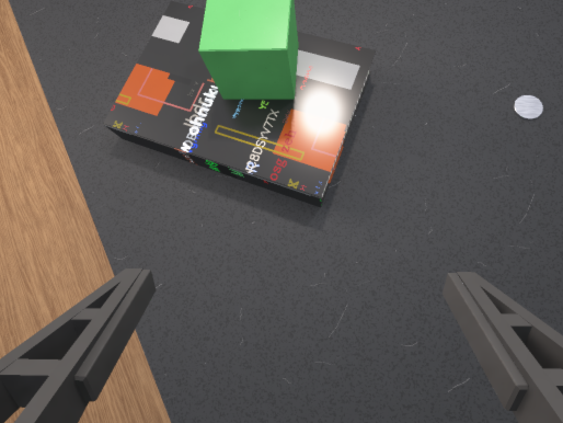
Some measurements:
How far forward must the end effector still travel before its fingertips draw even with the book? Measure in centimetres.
21.3 cm

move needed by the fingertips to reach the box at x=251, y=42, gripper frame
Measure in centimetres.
3.3 cm left, 5.0 cm up and 19.0 cm forward

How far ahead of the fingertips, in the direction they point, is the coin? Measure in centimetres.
23.6 cm

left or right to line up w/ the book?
Left

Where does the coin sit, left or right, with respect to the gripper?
Right

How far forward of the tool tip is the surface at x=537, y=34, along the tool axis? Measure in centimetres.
29.0 cm

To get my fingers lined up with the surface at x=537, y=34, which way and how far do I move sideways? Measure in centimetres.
22.4 cm right

